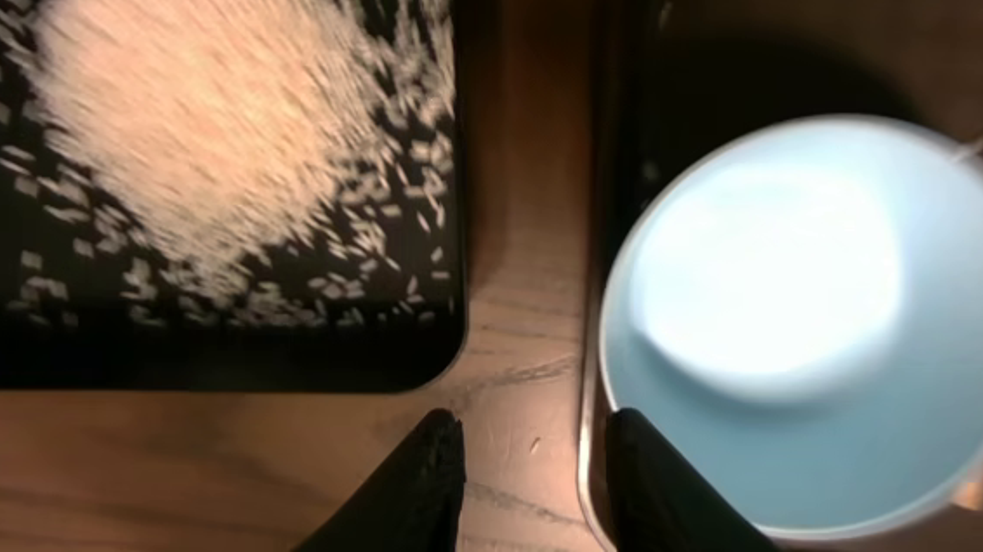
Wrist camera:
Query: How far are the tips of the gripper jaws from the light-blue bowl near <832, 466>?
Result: ~12.9 cm
